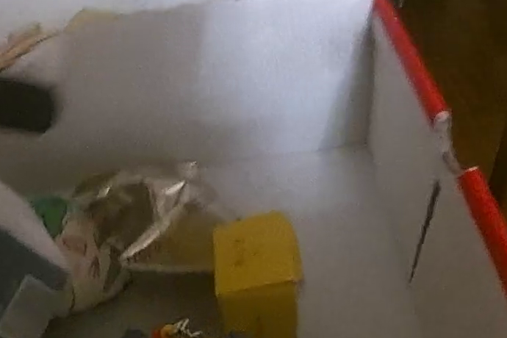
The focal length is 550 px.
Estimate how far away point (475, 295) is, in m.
0.17
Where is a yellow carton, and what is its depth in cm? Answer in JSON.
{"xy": [259, 260], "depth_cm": 20.2}
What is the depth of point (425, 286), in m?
0.24
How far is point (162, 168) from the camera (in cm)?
33.8
